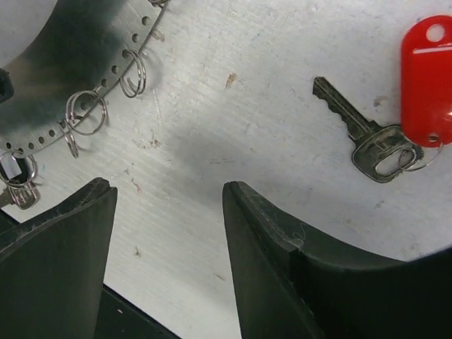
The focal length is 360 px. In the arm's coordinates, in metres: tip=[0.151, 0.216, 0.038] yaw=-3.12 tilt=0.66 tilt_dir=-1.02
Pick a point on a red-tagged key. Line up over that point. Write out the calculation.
Red-tagged key: pixel (435, 50)
Spot straight below the gripper: (194, 155)
Error right in the image ≈ 0.093 m
Error up in the image ≈ 0.055 m
Image right, in the arm's axes = (cos(yaw), sin(yaw)) = (cos(-3.12), sin(-3.12)) = (-1.000, -0.022)
Image up, in the arm's axes = (-sin(yaw), cos(yaw)) = (0.022, -1.000)
Move = error right · image right + error up · image up = 0.093 · (-1.000, -0.022) + 0.055 · (0.022, -1.000) = (-0.092, -0.057) m
Goal = tip + move = (0.151, 0.216) + (-0.092, -0.057) = (0.059, 0.159) m
Length of the move = √((-0.092)² + (-0.057)²) = 0.108 m
Lined up to begin with (within 0.02 m)? 0.108 ≥ 0.02, so no
